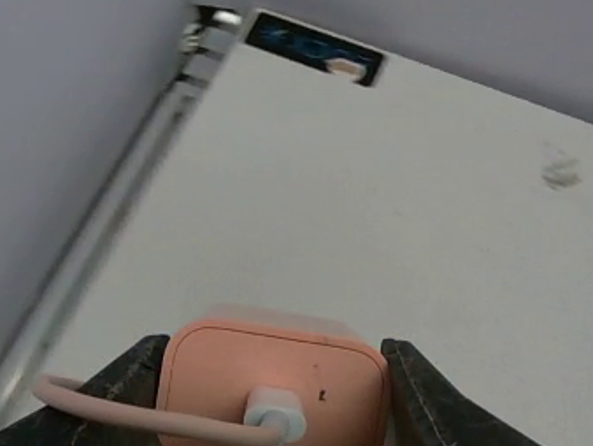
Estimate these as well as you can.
How far off is the surface at (x=102, y=208) from whoever took this picture?
A: 2257mm
B: 250mm
C: 1084mm
D: 521mm
D
Is the surface at (x=579, y=237) in excess of 1000mm from the lens?
A: Yes
B: No
B
What's the camera's distance to the surface at (x=165, y=185)?
A: 501mm
B: 311mm
C: 808mm
D: 193mm
A
Depth reading at the surface at (x=337, y=246)?
A: 191mm
B: 477mm
C: 302mm
B
In three-dimensional space, how far apart are the surface at (x=102, y=208) and the surface at (x=350, y=25)?
A: 234mm
B: 137mm
A
Need depth of the surface at (x=307, y=160) from the camera.
A: 360mm
B: 507mm
B
